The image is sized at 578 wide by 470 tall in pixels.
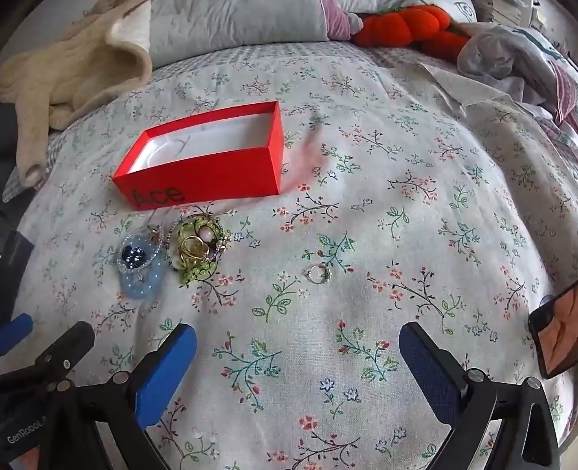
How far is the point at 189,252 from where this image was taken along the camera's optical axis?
0.648ft

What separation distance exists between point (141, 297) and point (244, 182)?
143mm

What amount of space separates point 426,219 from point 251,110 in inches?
8.41

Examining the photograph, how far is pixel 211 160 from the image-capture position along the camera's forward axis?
0.636ft

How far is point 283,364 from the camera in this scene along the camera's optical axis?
0.470ft

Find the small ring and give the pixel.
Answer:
[318, 274]

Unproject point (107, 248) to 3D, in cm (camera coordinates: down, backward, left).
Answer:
(1.0, -22.5, 21.2)

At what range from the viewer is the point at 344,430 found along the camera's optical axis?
115mm

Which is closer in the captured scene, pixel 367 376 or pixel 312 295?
pixel 367 376

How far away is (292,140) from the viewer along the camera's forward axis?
0.930ft

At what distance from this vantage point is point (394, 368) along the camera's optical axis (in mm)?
135

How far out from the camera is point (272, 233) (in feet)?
0.691

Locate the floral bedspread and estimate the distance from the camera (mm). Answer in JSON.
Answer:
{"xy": [416, 215], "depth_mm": 205}

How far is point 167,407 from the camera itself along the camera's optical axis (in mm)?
126

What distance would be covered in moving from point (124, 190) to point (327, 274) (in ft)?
0.755

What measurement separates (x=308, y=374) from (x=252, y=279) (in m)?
0.083

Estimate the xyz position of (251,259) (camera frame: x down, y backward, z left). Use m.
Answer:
(0.020, -0.197, 0.031)

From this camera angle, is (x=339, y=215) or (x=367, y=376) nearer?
(x=367, y=376)

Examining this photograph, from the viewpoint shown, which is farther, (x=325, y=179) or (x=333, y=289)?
(x=325, y=179)
